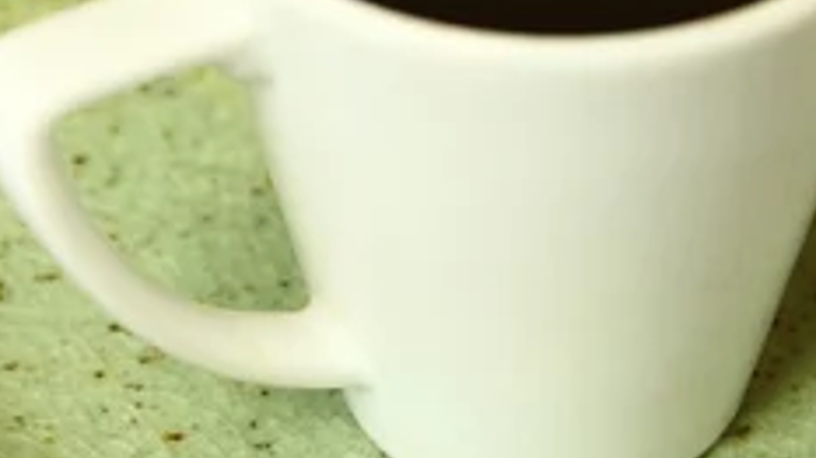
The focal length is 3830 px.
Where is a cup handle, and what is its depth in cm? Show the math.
Position in the image: (57, 211)
Opposite edges: (50, 19), (253, 379)
Size in pixels = √((253 - 50)² + (379 - 19)²) = 413 px
Physical size ≈ 3.9 cm
Depth = focal length · physical size / size in pixels = 3830 · 3.9 / 413 = 36.2 cm
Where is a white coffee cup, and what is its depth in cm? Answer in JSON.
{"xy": [502, 148], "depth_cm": 34.7}
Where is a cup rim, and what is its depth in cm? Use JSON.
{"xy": [569, 40], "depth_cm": 34.1}
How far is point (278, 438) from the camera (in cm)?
39.6
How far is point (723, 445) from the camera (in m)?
0.396
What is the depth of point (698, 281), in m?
0.370
